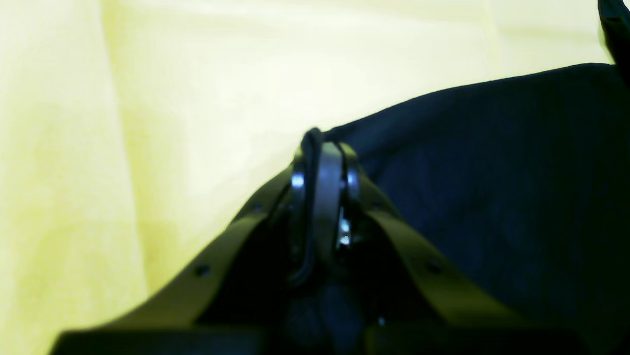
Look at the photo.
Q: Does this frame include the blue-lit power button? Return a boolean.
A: false
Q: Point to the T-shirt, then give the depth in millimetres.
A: 502,174, 167 mm
